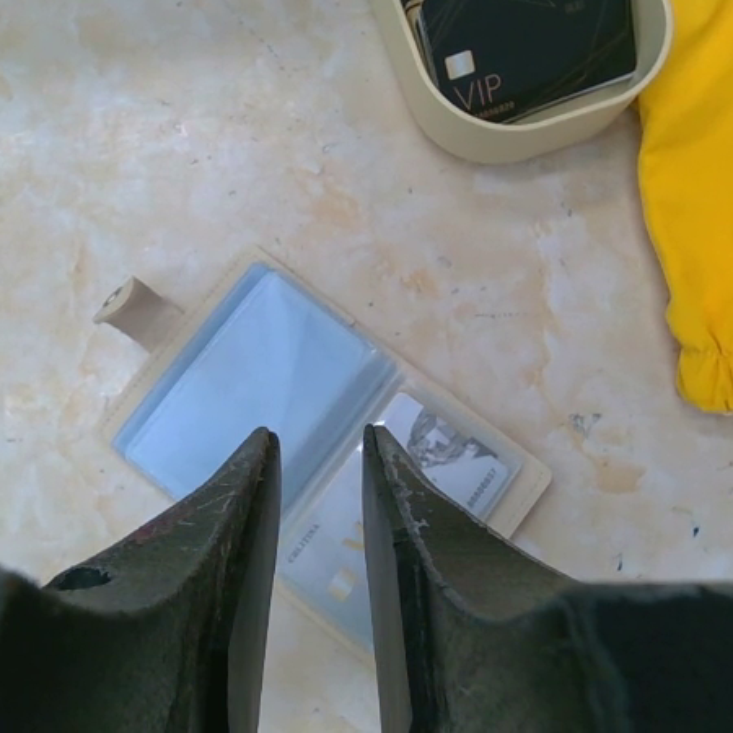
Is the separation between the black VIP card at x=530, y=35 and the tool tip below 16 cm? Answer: No
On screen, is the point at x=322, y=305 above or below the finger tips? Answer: Above
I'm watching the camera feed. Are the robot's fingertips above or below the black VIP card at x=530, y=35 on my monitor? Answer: Below
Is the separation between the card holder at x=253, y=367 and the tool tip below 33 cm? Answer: Yes
